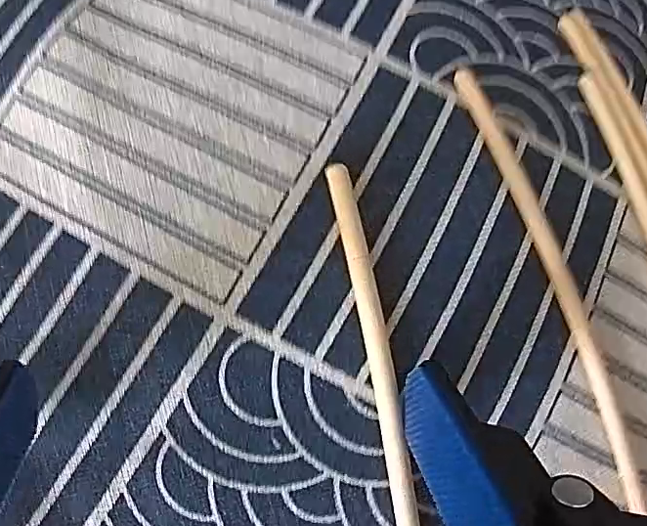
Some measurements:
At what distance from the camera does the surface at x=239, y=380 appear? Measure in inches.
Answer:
About 5.1 inches.
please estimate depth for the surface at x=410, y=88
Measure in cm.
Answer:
About 14.8 centimetres.
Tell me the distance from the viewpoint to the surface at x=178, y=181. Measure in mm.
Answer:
About 136 millimetres.
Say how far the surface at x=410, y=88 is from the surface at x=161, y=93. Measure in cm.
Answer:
About 6.3 centimetres.
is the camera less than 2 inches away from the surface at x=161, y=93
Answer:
No.
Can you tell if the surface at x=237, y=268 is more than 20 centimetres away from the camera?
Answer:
No.
